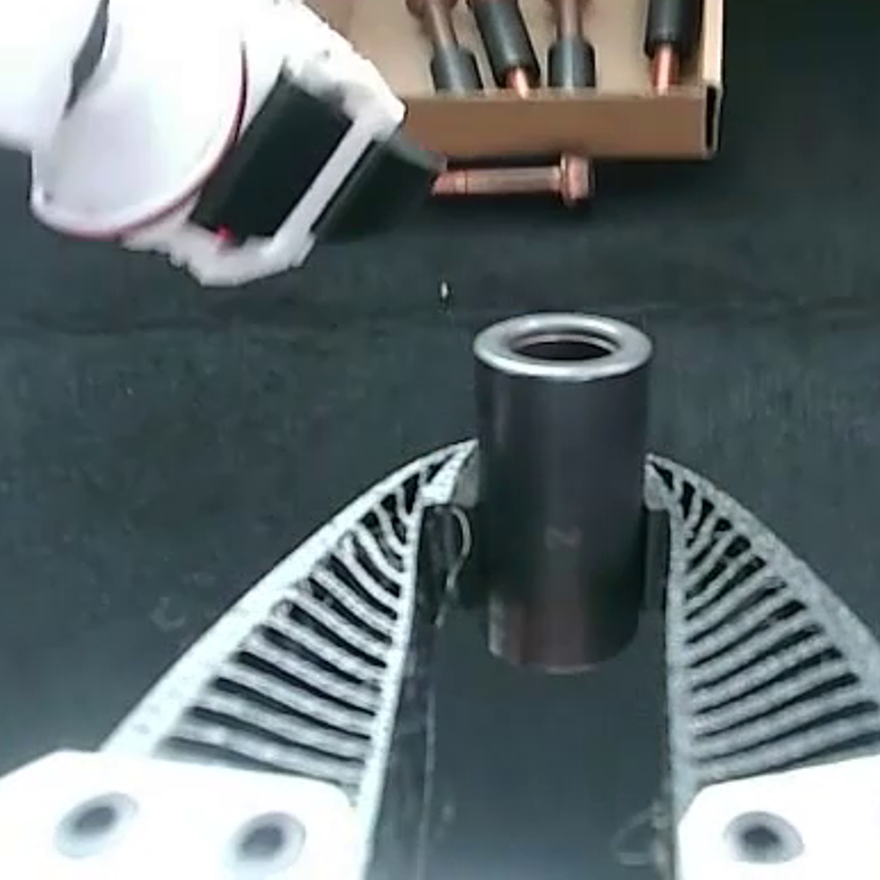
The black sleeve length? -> 4.2 cm or so.
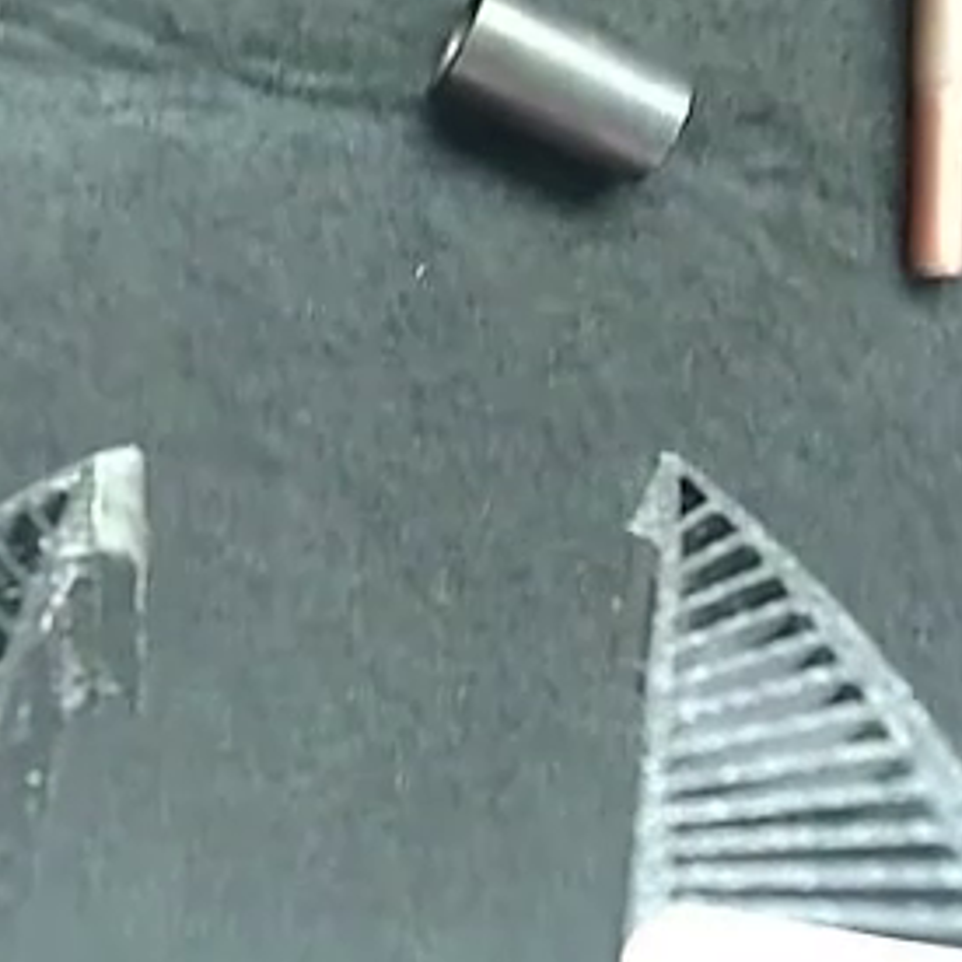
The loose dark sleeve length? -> 3.5 cm or so.
